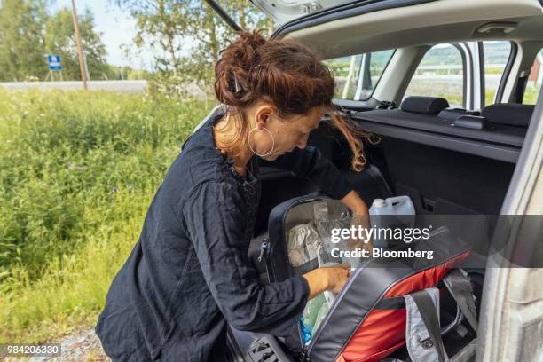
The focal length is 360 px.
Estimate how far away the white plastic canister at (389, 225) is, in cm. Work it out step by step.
Endpoints: (392, 196), (392, 247)
Real size ≈ 26.4 cm
Size in the image = 247 - 196 = 51 px
Distance from the camera = focal length * real size / size in the image = 360 * 26.4 / 51 = 186.4 cm
